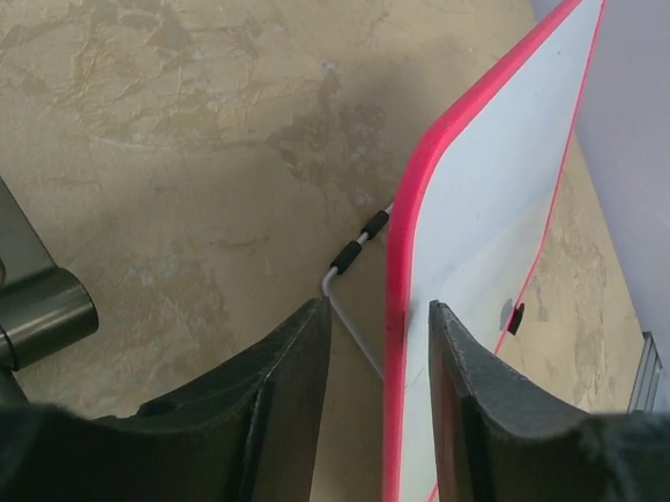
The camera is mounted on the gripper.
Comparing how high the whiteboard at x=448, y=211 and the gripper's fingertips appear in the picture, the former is higher.
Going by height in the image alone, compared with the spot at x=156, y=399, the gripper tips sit higher.
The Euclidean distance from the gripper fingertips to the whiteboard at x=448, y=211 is 37 millimeters.
